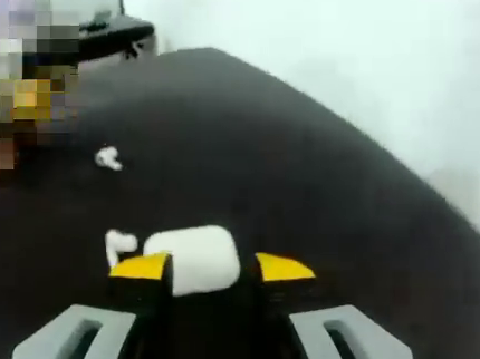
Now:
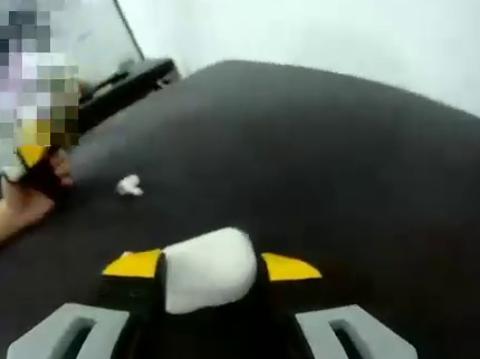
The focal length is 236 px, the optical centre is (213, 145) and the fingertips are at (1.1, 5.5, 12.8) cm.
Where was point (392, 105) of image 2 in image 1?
[358, 142]
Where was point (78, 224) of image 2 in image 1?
[46, 187]
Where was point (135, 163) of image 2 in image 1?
[115, 135]
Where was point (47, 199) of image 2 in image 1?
[14, 148]
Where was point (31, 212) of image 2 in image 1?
out of view
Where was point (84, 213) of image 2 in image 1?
[52, 176]
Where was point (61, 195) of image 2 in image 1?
[31, 150]
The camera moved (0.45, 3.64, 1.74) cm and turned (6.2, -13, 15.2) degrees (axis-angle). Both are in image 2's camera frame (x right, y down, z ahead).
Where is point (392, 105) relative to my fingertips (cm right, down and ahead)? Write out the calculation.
Same point in image 1: (358, 142)
Lens distortion: too large to triangulate
Depth by eye ≈ 17.6 cm
Right of the camera ≈ 17.2 cm
Down from the camera ≈ -3.9 cm
From the fingertips = (right, down, depth) − fingertips = (17.2, -3.9, 17.6) − (1.1, 5.5, 12.8) = (16.1, -9.4, 4.8) cm
Is that point where the fingertips would close? no
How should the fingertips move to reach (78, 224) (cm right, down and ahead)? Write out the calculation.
Same point in image 1: (46, 187)
Lens distortion: too large to triangulate
Depth by eye ≈ 20.9 cm
Right of the camera ≈ -14.2 cm
Down from the camera ≈ 8.3 cm
From the fingertips = (right, down, depth) − fingertips = (-14.2, 8.3, 20.9) − (1.1, 5.5, 12.8) = (-15.3, 2.8, 8.1) cm
Is that point where the fingertips would close? no
